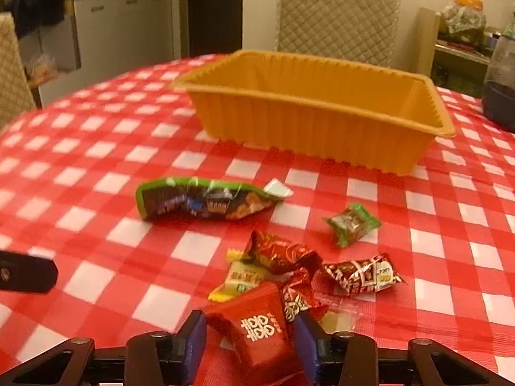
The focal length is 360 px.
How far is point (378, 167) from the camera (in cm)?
33.2
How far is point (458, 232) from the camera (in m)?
0.27
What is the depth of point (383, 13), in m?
1.01
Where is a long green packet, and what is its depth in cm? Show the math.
Location: (209, 199)
Edges: (135, 198), (281, 198)
Size in the image = 281 - 135 = 146 px
Physical size: about 10.6 cm
Distance from the camera = focal length * physical size / size in the image = 360 * 10.6 / 146 = 26.1 cm
